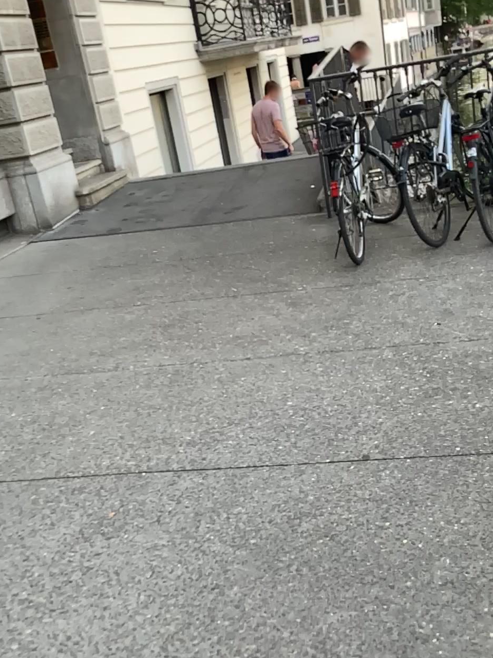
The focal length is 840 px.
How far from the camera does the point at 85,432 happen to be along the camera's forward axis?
3.58m

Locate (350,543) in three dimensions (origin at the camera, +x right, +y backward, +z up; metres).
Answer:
(0.31, -2.47, -0.64)

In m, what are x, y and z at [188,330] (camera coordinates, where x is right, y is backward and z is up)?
(-0.32, -4.68, -0.01)

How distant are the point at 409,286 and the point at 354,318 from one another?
56 centimetres

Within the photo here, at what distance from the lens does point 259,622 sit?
7.20 feet

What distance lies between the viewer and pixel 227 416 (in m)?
3.49

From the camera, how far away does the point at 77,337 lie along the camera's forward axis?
4.88 m

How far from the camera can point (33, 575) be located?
258cm

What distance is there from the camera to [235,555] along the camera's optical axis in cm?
251

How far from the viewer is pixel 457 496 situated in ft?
8.56

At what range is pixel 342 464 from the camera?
9.63 ft

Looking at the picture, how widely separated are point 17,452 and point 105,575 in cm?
112

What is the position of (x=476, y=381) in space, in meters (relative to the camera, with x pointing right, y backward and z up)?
(0.95, -3.40, -0.21)

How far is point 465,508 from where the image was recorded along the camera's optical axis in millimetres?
2537
